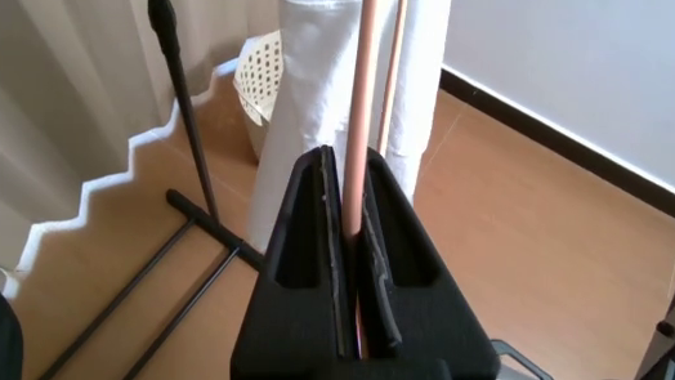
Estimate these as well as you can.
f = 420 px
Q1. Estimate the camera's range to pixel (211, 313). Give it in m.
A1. 1.188 m.

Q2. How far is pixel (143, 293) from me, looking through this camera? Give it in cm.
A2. 117.5 cm.

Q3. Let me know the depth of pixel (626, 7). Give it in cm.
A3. 119.7 cm.

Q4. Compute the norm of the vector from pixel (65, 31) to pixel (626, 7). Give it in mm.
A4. 1458 mm.

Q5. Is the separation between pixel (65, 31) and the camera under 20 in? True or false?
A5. False.

